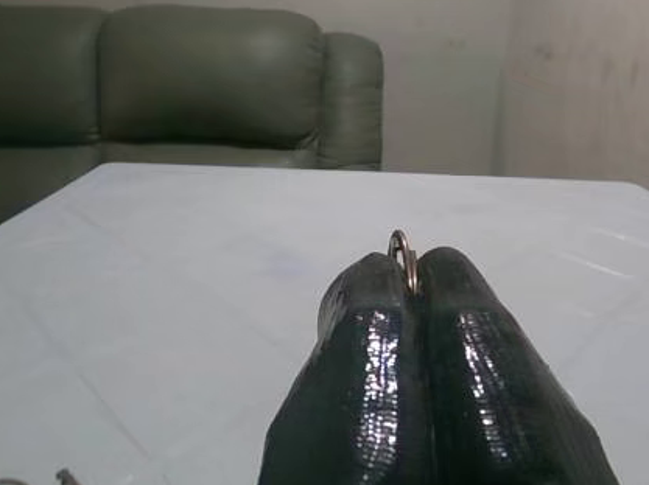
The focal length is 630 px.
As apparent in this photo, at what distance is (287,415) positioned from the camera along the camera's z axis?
65 mm

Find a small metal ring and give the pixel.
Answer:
(400,251)

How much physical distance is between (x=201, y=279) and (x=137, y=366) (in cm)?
13.6

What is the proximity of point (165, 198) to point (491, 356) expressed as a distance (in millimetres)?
756

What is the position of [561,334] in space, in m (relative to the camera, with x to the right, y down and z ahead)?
(0.164, 0.065, 0.430)

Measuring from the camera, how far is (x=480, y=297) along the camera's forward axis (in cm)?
8.0

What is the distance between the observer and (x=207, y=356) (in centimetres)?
38.4

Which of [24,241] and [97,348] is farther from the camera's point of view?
[24,241]

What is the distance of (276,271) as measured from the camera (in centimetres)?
52.2

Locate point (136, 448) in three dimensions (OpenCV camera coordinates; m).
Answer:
(-0.088, 0.097, 0.298)

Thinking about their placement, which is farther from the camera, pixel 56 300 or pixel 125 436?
pixel 56 300

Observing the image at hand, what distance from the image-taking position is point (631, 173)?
3.289ft

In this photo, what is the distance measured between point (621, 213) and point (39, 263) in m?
0.65

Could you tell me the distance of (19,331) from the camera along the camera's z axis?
405mm

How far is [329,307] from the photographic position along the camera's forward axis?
0.276 feet

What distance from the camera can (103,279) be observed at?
0.49 meters

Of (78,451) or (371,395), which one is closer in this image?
(371,395)

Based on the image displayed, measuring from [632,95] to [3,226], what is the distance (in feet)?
3.05
